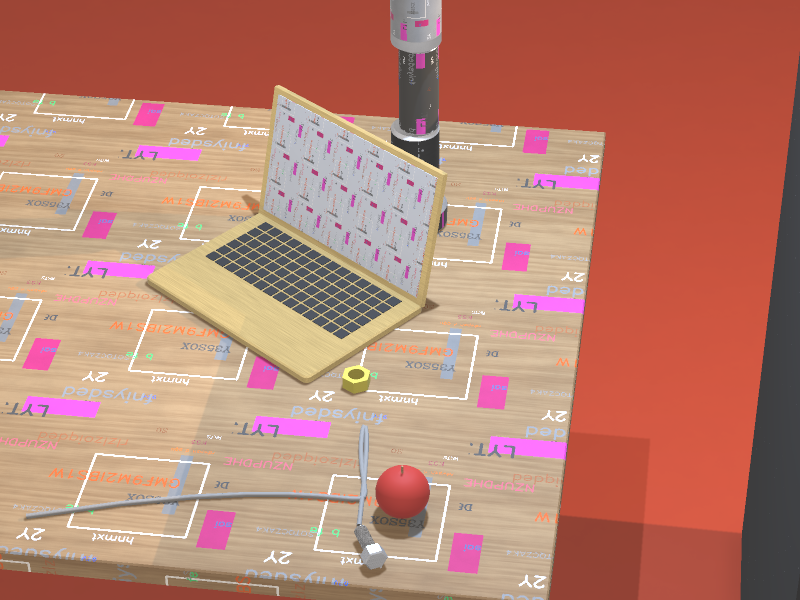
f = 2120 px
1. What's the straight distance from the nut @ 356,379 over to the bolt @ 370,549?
0.31 m
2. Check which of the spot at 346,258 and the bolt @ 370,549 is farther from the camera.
The spot at 346,258
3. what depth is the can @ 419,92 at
2.79 m
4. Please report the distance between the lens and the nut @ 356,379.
2.65 m
